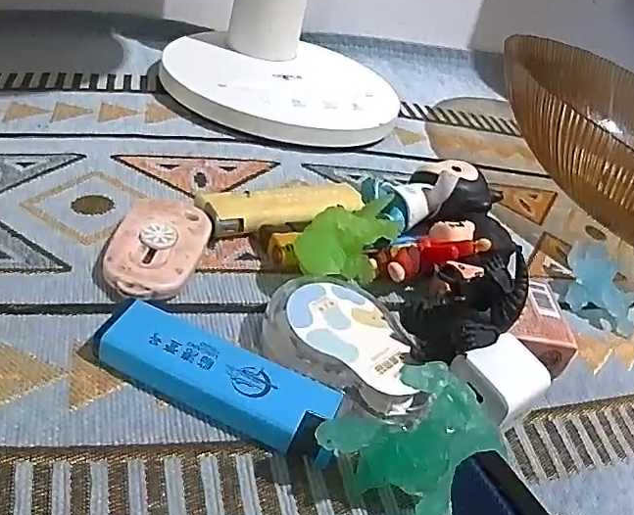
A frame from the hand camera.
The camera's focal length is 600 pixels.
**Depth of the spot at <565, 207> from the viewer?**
~37.9 cm

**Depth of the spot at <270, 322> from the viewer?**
~20.4 cm

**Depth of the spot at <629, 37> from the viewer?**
~55.9 cm

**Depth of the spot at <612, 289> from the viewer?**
~28.7 cm

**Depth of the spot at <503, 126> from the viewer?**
~46.5 cm

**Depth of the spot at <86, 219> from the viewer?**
~23.9 cm

